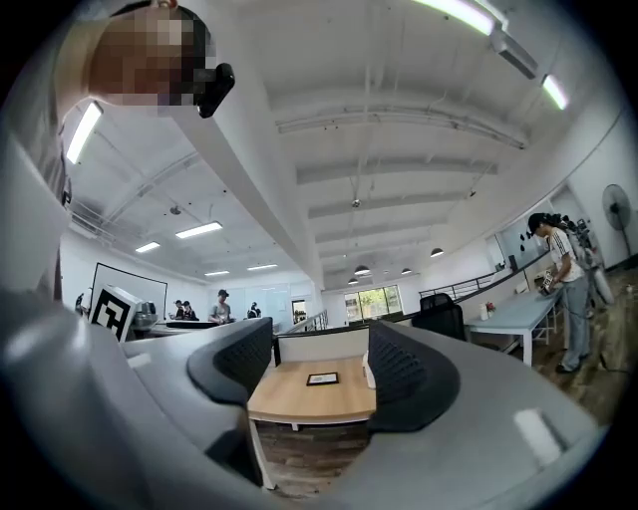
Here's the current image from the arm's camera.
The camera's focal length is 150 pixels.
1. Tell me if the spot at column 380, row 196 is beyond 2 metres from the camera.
yes
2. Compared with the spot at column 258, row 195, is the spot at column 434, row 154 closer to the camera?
no
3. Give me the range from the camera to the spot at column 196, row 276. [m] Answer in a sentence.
The camera's distance to the spot at column 196, row 276 comes out to 5.55 metres.
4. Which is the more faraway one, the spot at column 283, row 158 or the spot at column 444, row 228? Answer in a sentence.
From the camera's viewpoint, the farther of the spot at column 283, row 158 and the spot at column 444, row 228 is the spot at column 444, row 228.
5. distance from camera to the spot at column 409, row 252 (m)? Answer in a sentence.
The camera sees the spot at column 409, row 252 at a depth of 6.98 metres.
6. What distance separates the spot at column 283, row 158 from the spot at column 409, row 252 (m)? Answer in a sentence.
The vector from the spot at column 283, row 158 to the spot at column 409, row 252 has a length of 7.28 metres.
